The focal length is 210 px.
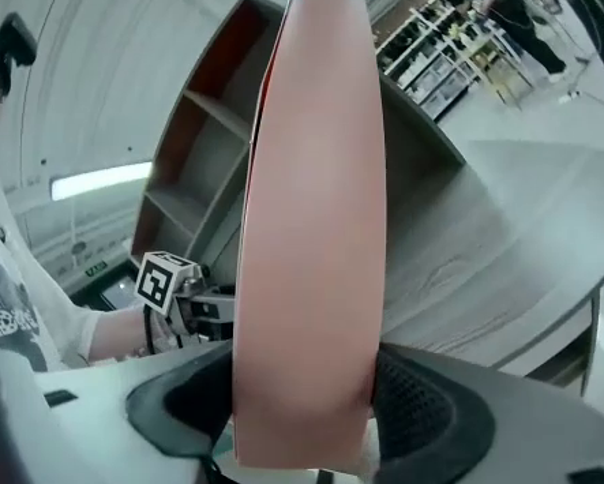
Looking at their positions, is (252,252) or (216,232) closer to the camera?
(252,252)

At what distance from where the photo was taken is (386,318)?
24.4 centimetres

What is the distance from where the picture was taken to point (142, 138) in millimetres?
1958

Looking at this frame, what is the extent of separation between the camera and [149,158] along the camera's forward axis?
2.302 m

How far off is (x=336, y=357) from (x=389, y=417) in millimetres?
34

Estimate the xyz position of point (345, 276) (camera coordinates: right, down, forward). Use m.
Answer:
(0.017, 0.014, 0.080)

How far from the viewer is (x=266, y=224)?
0.261 feet

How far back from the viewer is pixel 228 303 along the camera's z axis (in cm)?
24.0

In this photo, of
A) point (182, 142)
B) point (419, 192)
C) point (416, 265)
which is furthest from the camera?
point (182, 142)

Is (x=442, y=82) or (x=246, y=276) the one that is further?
(x=442, y=82)

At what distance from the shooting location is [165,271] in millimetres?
237

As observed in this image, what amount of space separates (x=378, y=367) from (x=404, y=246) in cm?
29.0

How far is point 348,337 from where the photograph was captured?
7.7 centimetres

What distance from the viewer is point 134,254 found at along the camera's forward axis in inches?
26.24

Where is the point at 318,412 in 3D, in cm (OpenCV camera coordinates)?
(0.7, 7.2, 7.2)

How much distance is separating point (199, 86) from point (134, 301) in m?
3.680

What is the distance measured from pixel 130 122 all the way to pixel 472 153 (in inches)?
109.68

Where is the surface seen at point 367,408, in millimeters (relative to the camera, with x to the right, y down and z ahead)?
(29, 74, 74)

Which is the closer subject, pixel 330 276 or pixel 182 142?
pixel 330 276

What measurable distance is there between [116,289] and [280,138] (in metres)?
4.029

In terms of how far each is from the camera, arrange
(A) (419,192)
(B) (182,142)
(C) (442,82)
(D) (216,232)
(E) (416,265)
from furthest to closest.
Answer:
(C) (442,82), (D) (216,232), (B) (182,142), (A) (419,192), (E) (416,265)

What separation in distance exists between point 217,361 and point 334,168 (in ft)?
0.298

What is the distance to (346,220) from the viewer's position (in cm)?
8.3
